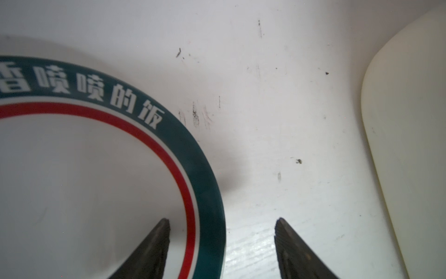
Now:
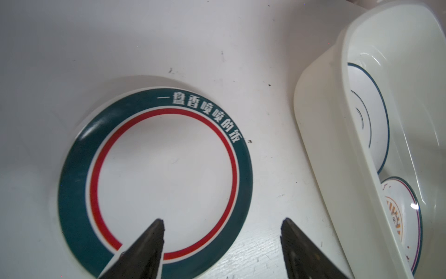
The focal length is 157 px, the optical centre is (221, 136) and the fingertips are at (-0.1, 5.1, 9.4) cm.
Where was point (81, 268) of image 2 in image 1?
out of view
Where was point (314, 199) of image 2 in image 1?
[382, 237]
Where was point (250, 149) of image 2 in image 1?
[299, 172]
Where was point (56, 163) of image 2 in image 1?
out of view
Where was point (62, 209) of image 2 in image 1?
out of view
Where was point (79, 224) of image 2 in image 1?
out of view
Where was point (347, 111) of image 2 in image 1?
out of view
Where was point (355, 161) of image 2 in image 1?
out of view
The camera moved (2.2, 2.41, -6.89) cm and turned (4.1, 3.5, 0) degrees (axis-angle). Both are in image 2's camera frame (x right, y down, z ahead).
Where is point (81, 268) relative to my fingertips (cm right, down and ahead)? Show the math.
In image 1: out of view, so can't triangulate
Depth ~ 13.0 cm
Right of the camera ~ -11.6 cm
Down from the camera ~ 10.3 cm
Offset = (right, down, depth) - fingertips = (-11.6, 10.3, 13.0) - (-0.1, 5.1, 9.4) = (-11.5, 5.2, 3.6) cm
Between the fingers? no
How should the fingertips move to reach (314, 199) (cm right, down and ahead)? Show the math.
In image 1: (382, 237)
Lens distortion: small
Without the rotation = (382, 237) rotated by (-4.1, -3.5, 0) degrees = (371, 247)
Parallax in x = 371 - 314 = 57 px
Pixels from centre = 371 - 221 = 150 px
Depth = (focal length * move right - pixels from centre * move ahead) / parallax = (157 * 2.2 - 150 * (-6.89)) / 57 = (345.4 - (-1033.5)) / 57 = 1378.9 / 57 = 24.2 cm
Right of the camera ~ 14.3 cm
Down from the camera ~ 9.2 cm
Offset = (right, down, depth) - fingertips = (14.3, 9.2, 24.2) - (-0.1, 5.1, 9.4) = (14.4, 4.1, 14.8) cm
Between the fingers? no
